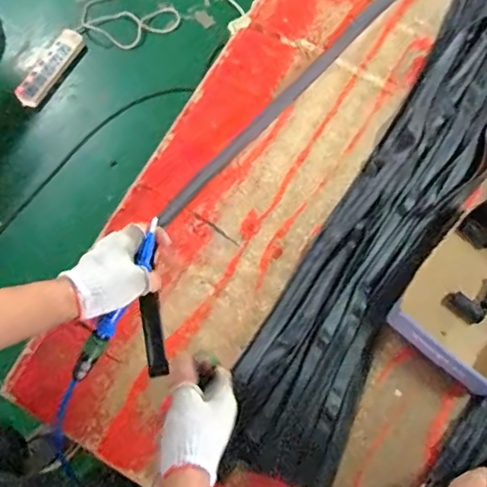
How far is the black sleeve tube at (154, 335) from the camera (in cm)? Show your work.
Endpoints: (148, 293), (159, 376)
Actual size ~ 10.4 cm
Size in pixels = sqrt((159 - 148)**2 + (376 - 293)**2) = 84 px
Focal length ~ 550 px
Depth = focal length * actual size / size in pixels = 550 * 10.4 / 84 = 68.1 cm
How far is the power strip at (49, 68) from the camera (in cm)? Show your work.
Endpoints: (77, 31), (20, 103)
Actual size ~ 29.8 cm
Size in pixels = sqrt((77 - 20)**2 + (103 - 31)**2) = 92 px
Depth = focal length * actual size / size in pixels = 550 * 29.8 / 92 = 178.2 cm
